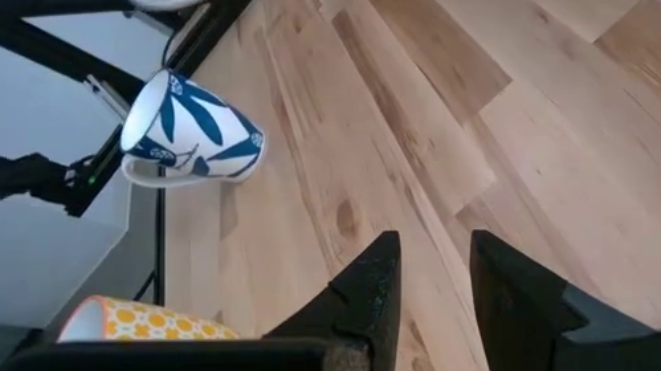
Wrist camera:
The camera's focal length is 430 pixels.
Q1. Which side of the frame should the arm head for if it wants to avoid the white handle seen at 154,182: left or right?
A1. right

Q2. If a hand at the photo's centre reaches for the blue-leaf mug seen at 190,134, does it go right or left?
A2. left

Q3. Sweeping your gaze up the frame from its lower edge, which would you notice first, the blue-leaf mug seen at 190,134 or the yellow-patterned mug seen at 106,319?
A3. the yellow-patterned mug

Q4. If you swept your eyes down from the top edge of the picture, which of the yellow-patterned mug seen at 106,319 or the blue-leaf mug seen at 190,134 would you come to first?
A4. the blue-leaf mug

